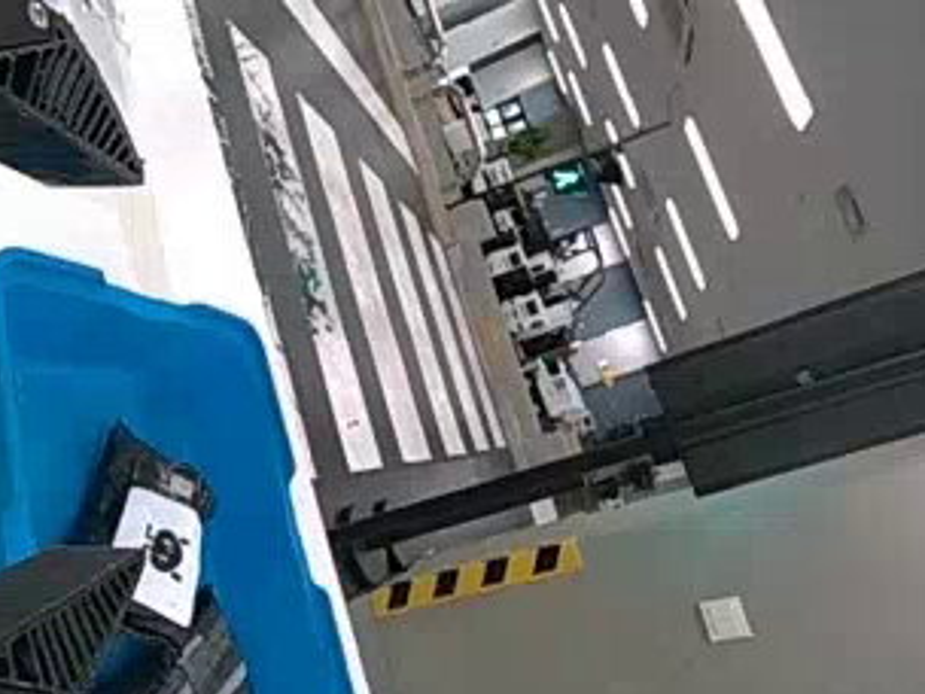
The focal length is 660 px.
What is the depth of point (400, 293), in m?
4.54
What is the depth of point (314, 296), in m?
3.02
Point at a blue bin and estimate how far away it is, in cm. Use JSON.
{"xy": [74, 357], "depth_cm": 40.9}
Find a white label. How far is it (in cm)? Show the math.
Pixel: (159, 528)
Edge pixels: (149, 608), (165, 497)
Size in the image = sqrt((165 - 149)^2 + (608 - 497)^2) = 112 px
True size: about 6.0 cm
Distance = focal length * true size / size in the image = 660 * 6.0 / 112 = 35.4 cm
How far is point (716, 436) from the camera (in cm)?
150.8
